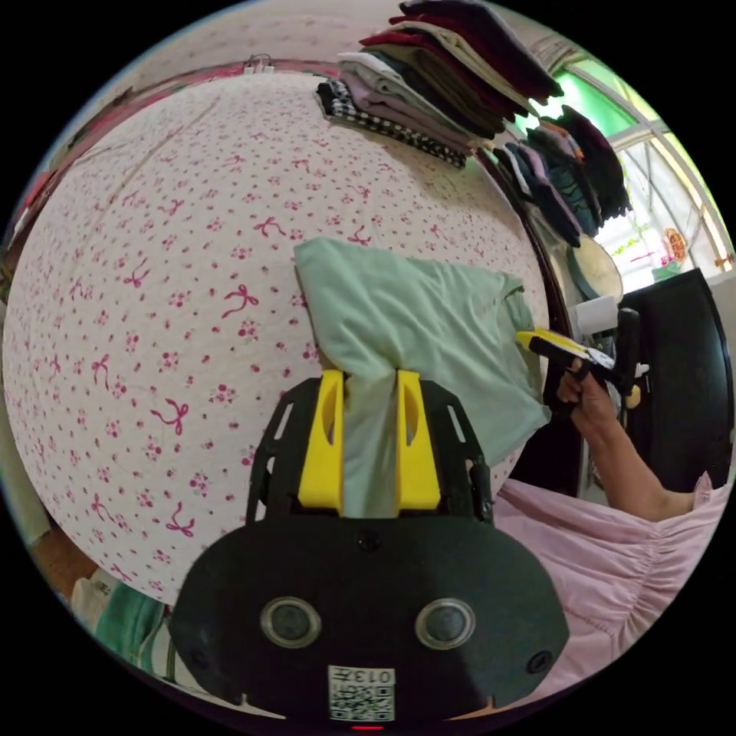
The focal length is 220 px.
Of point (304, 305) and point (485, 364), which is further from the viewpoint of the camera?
point (485, 364)

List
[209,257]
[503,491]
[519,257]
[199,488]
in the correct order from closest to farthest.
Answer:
1. [199,488]
2. [209,257]
3. [503,491]
4. [519,257]

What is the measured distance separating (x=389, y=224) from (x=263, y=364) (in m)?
0.204

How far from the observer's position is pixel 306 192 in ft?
0.574

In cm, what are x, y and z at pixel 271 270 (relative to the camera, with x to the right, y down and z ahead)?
(-8.3, -8.4, 15.2)

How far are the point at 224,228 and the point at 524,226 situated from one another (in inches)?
27.83

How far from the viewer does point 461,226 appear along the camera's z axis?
0.279m

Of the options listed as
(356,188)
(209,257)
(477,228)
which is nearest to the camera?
(209,257)

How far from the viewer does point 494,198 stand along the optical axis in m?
0.386

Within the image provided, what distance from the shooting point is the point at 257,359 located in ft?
0.462

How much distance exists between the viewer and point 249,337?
0.140m

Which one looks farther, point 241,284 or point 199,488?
point 241,284

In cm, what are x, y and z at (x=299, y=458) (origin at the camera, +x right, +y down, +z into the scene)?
(-2.7, 3.1, 7.3)

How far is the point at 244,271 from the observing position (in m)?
0.143

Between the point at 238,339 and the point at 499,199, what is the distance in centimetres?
67.7

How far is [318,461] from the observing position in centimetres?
7.3

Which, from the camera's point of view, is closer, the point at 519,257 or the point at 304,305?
the point at 304,305

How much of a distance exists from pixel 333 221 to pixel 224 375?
0.175 m

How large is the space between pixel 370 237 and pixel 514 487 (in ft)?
1.244

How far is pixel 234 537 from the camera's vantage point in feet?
0.137

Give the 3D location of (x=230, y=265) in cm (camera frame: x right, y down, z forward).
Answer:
(-11.4, -8.7, 13.8)

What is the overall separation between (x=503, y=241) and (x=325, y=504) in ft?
1.650

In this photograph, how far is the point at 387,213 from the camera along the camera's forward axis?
0.216m
